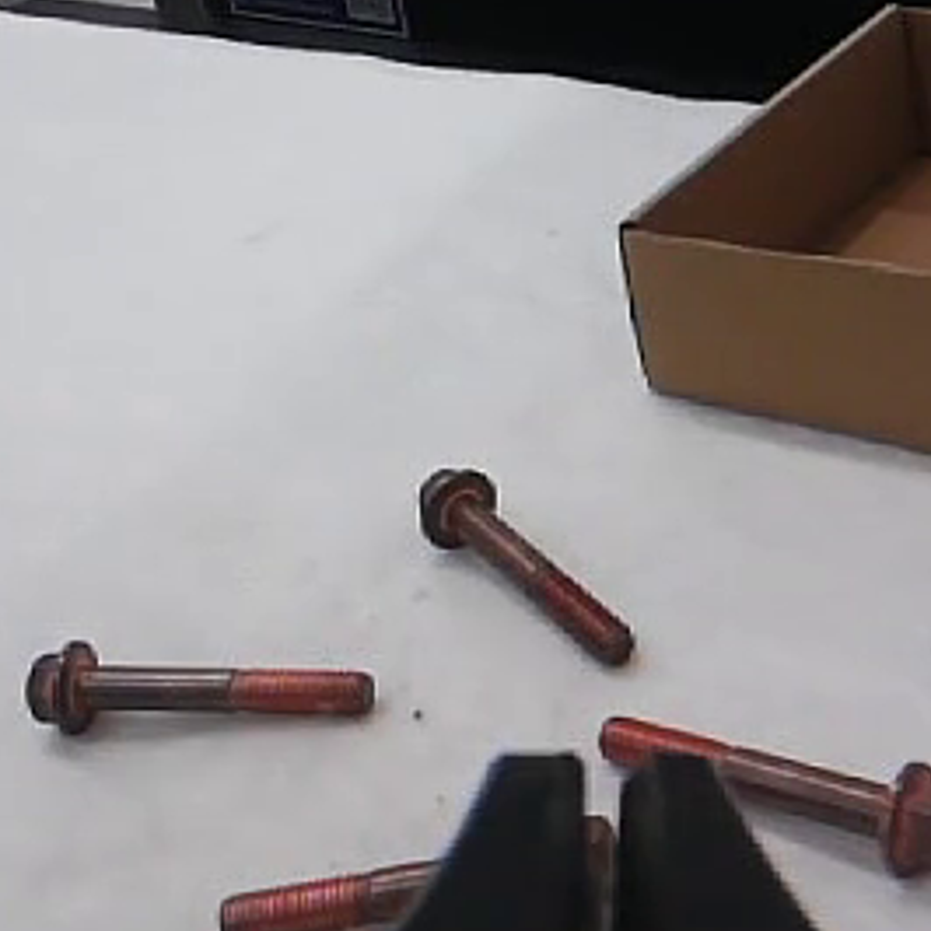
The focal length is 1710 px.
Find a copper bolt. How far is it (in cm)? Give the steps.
Location: (64, 691)
Edge pixels: (26, 687), (372, 687)
Size in pixels = 372 - 26 = 346 px
True size ≈ 7.5 cm
Distance from the camera = focal length · true size / size in pixels = 1710 · 7.5 / 346 = 37.1 cm
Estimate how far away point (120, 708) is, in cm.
36.9
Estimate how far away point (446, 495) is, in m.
0.403
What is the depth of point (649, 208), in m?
0.430
